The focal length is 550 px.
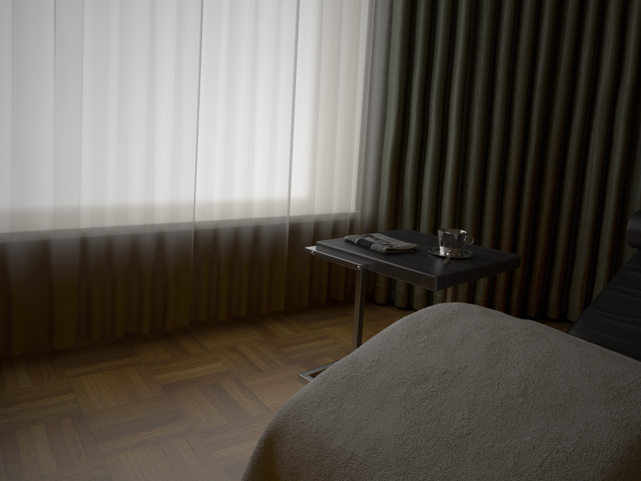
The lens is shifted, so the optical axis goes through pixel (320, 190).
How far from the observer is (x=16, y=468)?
1.44 m

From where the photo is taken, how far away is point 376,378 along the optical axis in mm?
1134

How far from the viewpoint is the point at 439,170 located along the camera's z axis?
8.94 ft

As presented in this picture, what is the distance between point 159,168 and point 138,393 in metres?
0.86

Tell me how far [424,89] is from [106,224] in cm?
157

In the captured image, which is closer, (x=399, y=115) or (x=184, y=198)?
(x=184, y=198)

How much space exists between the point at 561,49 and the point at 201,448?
2.27 metres

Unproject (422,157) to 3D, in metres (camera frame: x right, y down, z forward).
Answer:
(0.51, -0.17, 2.79)

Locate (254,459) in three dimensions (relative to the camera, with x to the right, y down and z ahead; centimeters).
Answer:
(-13, 54, 112)

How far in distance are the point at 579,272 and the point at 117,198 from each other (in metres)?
2.17

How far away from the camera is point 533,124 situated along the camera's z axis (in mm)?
2637

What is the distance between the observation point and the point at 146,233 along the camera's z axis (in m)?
2.20

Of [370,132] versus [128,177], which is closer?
[128,177]

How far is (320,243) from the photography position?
194 centimetres

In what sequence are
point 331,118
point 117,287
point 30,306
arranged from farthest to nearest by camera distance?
point 331,118 > point 117,287 > point 30,306

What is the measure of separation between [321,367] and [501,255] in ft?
2.57

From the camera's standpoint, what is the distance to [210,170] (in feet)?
7.68

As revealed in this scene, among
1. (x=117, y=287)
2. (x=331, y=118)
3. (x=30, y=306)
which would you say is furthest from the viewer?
(x=331, y=118)

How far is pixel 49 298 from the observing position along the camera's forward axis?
207 centimetres

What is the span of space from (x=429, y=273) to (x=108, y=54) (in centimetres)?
140

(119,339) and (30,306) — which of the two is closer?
(30,306)

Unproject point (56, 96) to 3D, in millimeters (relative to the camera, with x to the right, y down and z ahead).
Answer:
(-937, -335, 1959)

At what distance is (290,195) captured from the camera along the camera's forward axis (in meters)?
2.55
